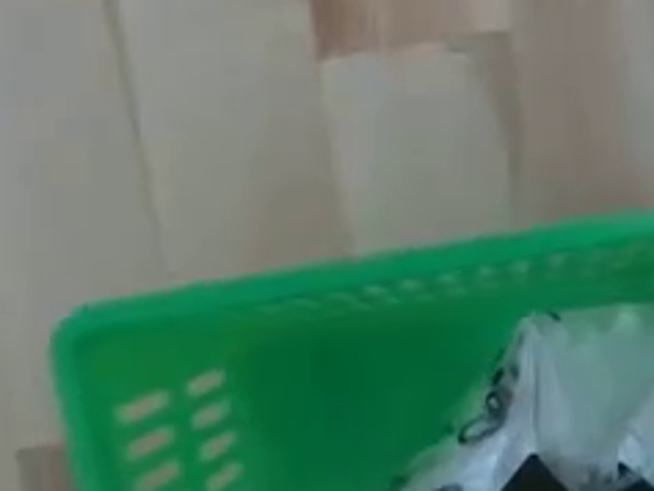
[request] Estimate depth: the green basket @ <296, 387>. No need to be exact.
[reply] 21 centimeters or so.
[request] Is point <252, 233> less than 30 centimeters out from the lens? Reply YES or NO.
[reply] YES
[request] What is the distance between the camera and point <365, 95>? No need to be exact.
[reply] Looks like 21 centimeters.
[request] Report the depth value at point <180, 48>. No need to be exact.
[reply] Looks like 22 centimeters.
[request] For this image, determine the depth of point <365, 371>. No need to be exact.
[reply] Approximately 21 centimeters.
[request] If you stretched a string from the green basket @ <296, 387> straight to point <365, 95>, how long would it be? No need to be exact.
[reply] roughly 7 centimeters
